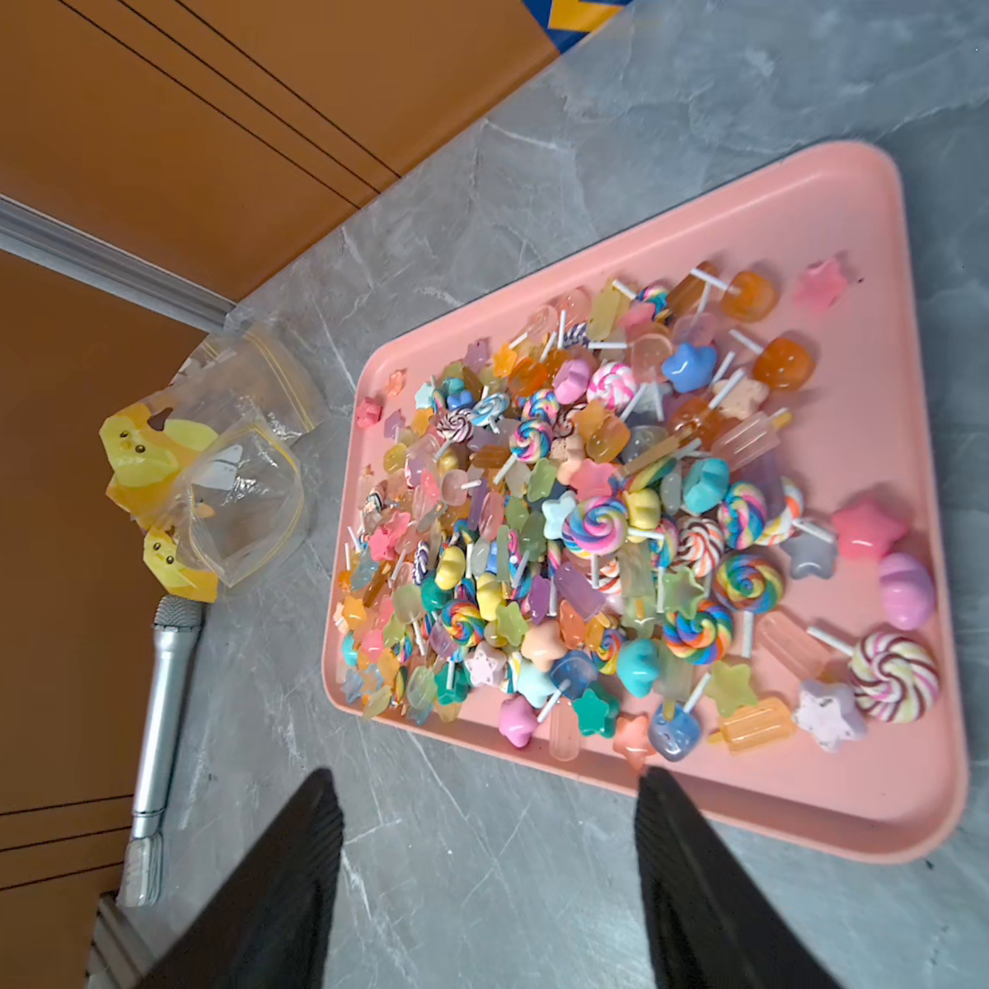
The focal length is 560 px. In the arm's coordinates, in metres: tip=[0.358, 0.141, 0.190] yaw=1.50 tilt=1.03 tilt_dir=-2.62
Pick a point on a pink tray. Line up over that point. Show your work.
Pink tray: at (875, 801)
Where the gripper would land: (794, 737)
Offset right in the image ≈ 0.022 m
Offset up in the image ≈ -0.018 m
Image right, in the arm's axes = (cos(yaw), sin(yaw)) = (cos(1.50), sin(1.50)) = (0.071, 0.997)
Image up, in the arm's axes = (-sin(yaw), cos(yaw)) = (-0.997, 0.071)
Move = offset right × image right + offset up × image up = 0.022 × (0.071, 0.997) + (-0.018) × (-0.997, 0.071) = (0.020, 0.021) m
New position = tip + move = (0.358, 0.141) + (0.020, 0.021) = (0.378, 0.162) m
Length of the move = √(0.020² + 0.021²) = 0.029 m
Lined up before moving (within 0.02 m)? 0.029 ≥ 0.02, so no
